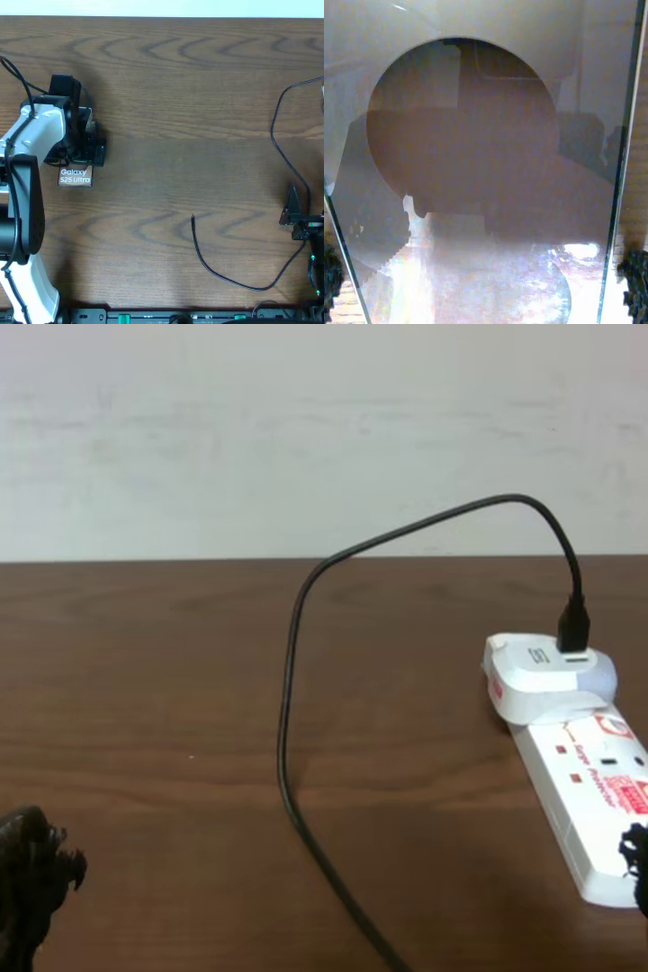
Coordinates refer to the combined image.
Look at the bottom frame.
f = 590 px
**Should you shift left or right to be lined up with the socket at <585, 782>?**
right

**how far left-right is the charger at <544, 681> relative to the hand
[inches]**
5 inches right

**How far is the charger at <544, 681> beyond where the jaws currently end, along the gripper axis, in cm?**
approx. 23 centimetres

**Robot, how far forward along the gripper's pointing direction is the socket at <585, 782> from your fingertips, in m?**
approx. 0.17 metres

